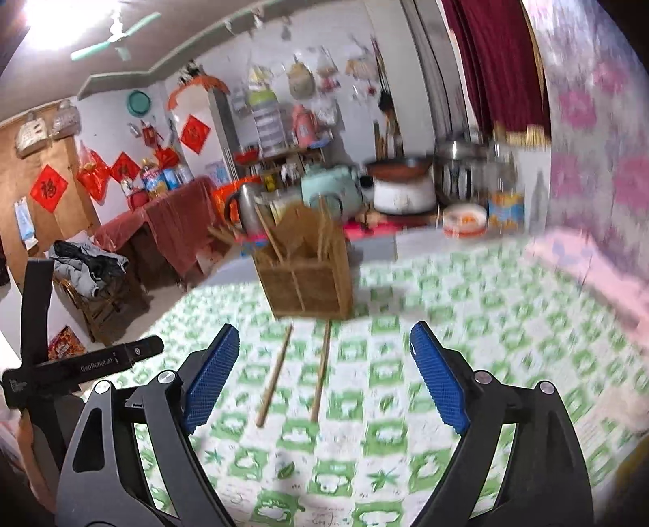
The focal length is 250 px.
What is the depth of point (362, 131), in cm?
206.9
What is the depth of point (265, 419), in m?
0.25
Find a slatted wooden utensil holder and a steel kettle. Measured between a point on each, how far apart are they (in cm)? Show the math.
Slatted wooden utensil holder: pixel (303, 266), depth ≈ 38.4 cm
Steel kettle: pixel (248, 196), depth ≈ 97.5 cm
Difference across the image ≈ 38.8 cm
Depth difference = 97.5 - 38.4 = 59.1 cm
Total distance = √(difference across the image² + depth difference²) = √(38.8² + 59.1²) = 70.7 cm
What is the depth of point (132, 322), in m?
1.51
